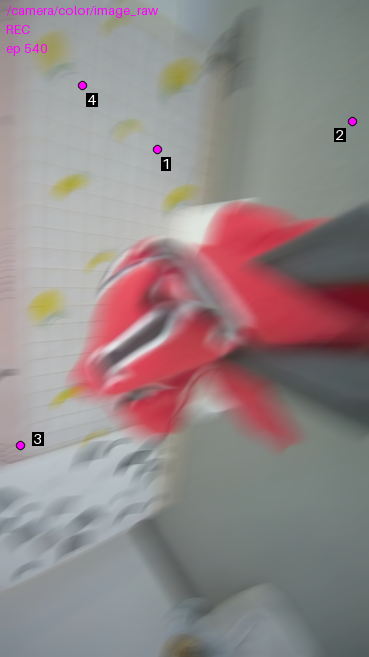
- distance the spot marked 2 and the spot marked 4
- around 65.8 centimeters
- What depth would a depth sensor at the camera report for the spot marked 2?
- around 26.1 centimeters
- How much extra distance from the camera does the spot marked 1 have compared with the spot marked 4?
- around 15.6 centimeters
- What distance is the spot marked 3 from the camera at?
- around 73.2 centimeters
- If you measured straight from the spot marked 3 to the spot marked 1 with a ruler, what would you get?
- around 97.3 centimeters
